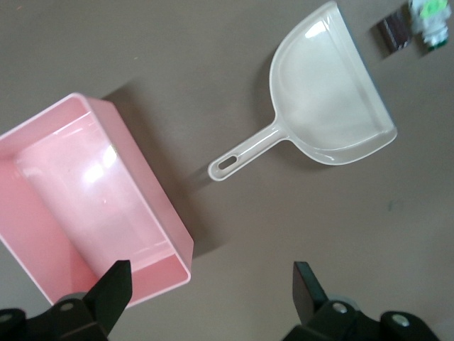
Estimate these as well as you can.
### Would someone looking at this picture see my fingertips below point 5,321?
no

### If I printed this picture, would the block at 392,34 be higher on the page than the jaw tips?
yes

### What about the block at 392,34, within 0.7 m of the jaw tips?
yes

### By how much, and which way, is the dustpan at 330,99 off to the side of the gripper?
174 mm to the right

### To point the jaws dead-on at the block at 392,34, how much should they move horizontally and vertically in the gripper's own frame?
255 mm to the right; 249 mm up

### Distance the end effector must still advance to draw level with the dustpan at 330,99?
295 mm

